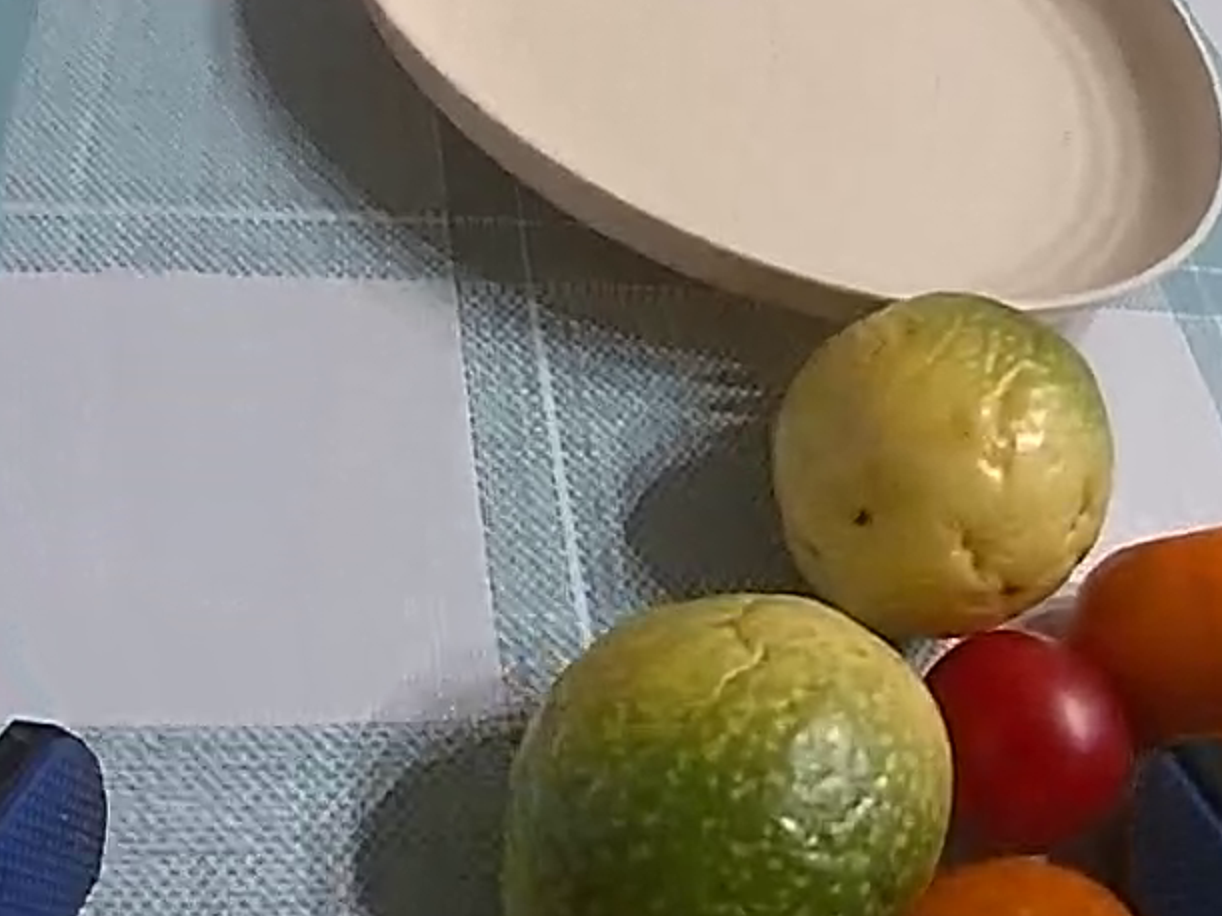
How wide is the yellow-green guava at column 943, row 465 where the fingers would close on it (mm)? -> 51 millimetres
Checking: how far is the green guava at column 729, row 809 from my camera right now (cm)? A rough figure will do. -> 13 centimetres
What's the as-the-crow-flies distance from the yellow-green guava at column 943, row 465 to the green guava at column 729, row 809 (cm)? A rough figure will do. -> 6 centimetres
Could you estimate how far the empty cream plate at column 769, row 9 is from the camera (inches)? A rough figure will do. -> 11 inches
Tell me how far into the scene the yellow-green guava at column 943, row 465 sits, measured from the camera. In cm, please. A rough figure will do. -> 16 centimetres
